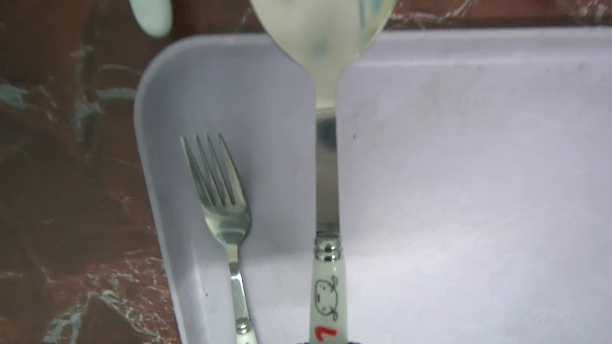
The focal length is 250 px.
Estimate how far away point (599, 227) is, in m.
0.14
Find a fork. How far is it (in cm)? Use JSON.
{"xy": [225, 208], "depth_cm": 12.7}
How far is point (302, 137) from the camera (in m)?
0.12
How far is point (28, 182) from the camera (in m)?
0.13
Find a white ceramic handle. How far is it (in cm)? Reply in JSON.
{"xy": [328, 304], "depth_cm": 7.7}
